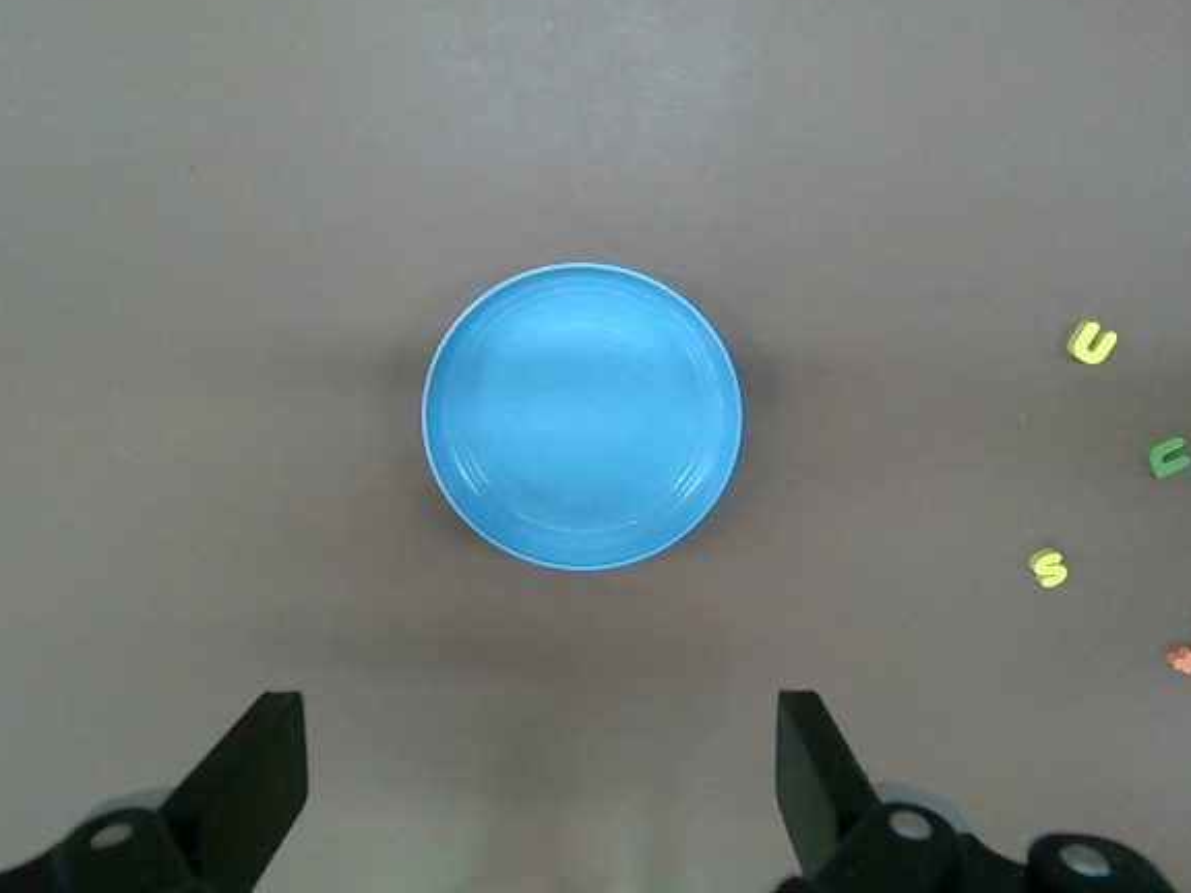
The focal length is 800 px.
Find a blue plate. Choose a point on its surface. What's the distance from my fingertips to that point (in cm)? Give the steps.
Where the fingertips would meet: pixel (543, 708), depth ≈ 16.4 cm
Blue plate: pixel (584, 408), depth ≈ 51.1 cm
Ahead = object depth - fingertip depth = 51.1 - 16.4 = 34.7 cm
Right of the fingertips ≈ 0.4 cm
Down from the fingertips ≈ -6.1 cm
Distance = sqrt(ahead^2 + right^2 + down^2) = sqrt(34.7^2 + 0.4^2 + (-6.1)^2) = 35.2 cm
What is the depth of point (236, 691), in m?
0.57
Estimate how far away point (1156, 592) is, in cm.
55.4
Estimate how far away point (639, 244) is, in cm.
49.0
